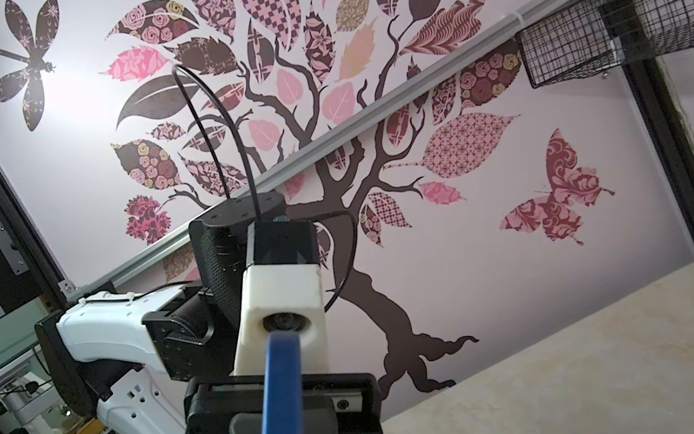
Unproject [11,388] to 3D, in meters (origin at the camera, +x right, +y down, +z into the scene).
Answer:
(-0.654, 0.314, 0.713)

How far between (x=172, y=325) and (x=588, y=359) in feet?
1.938

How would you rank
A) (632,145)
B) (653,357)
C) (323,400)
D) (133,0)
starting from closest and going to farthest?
(323,400) → (653,357) → (133,0) → (632,145)

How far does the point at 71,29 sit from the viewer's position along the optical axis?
2.172ft

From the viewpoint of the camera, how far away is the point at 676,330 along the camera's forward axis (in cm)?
62.5

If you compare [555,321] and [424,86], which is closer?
[424,86]

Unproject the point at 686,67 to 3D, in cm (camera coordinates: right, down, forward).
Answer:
(49.6, -20.6, 71.5)

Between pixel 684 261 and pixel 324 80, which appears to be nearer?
pixel 324 80

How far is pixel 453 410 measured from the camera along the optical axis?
66.6 cm

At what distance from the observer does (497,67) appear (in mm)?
747

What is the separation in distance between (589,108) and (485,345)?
1.366 ft

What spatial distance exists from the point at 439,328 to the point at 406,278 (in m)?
0.108

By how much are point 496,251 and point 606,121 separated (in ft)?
0.870

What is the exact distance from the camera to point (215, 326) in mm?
296

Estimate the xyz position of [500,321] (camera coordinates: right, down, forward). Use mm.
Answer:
(267, 178, 797)

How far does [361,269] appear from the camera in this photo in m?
0.765

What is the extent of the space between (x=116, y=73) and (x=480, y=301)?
744 millimetres

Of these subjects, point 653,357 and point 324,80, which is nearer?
point 653,357

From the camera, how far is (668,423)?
50.2 centimetres

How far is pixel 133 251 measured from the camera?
2.337ft

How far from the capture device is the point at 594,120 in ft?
2.540

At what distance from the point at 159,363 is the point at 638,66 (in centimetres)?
81.7

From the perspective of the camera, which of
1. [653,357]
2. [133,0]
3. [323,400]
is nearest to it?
[323,400]
